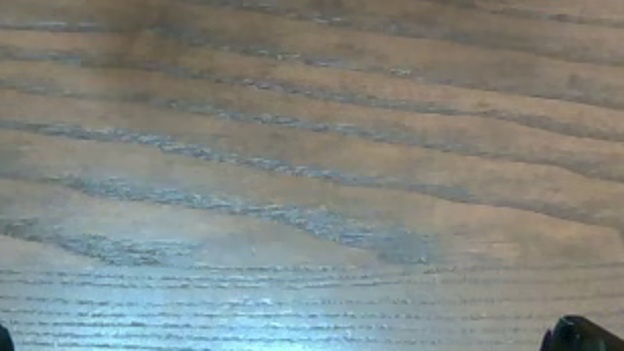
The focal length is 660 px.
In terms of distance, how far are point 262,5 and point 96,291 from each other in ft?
0.328

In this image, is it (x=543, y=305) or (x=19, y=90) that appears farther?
(x=543, y=305)

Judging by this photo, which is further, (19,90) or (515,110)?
(515,110)

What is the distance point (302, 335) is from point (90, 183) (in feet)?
0.265

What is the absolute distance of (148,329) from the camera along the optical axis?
204 mm

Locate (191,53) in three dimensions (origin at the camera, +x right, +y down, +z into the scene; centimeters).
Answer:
(-3.6, -3.6, 19.3)

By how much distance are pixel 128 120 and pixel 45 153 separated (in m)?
0.026

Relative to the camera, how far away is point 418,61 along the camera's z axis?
202mm

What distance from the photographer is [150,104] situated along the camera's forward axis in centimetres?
19.3

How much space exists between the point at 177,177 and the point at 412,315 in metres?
0.086

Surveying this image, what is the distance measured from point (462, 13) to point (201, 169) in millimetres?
93

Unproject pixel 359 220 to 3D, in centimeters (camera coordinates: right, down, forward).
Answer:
(1.4, 1.3, 20.7)

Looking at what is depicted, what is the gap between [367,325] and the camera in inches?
8.39

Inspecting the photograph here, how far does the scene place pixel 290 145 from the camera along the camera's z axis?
0.201 metres

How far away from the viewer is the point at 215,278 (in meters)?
0.204

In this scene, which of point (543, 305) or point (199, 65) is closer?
point (199, 65)

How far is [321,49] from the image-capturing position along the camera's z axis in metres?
0.198

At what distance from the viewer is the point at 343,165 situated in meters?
0.204

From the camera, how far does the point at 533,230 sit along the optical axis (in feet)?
0.707

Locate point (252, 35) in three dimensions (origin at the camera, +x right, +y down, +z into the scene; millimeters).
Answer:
(-18, -42, 194)

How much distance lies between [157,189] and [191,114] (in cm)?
2.5
